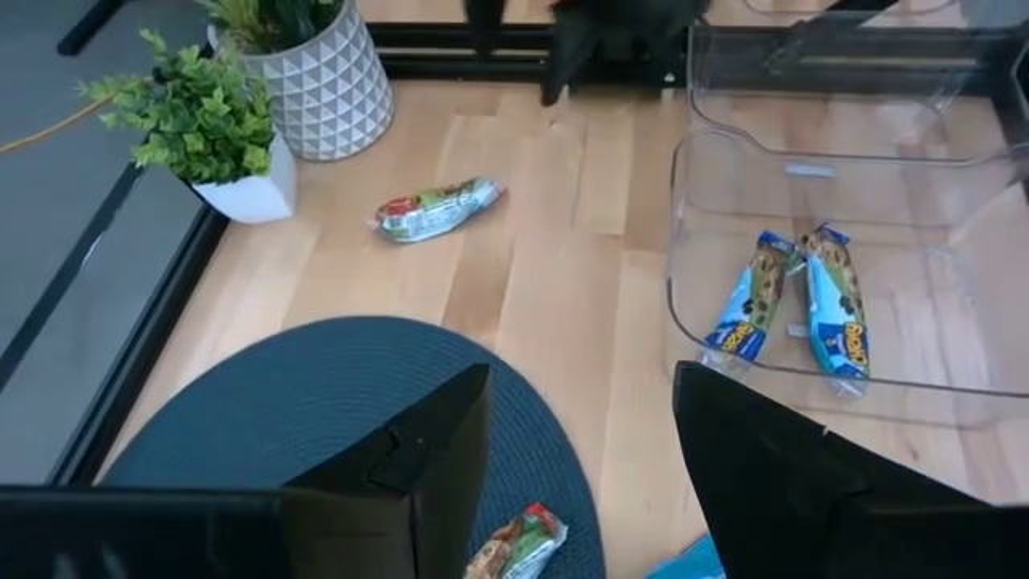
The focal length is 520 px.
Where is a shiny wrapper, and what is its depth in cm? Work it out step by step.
Pixel: (415, 217)
Opposite edges: (379, 229), (502, 191)
Span in the image = √((502 - 379)² + (229 - 191)²) = 129 px
Real span ≈ 11.5 cm
Depth = focal length × real span / span in the image = 520 × 11.5 / 129 = 46.4 cm
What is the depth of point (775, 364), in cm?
38.7
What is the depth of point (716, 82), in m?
0.52
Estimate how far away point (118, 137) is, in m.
1.98
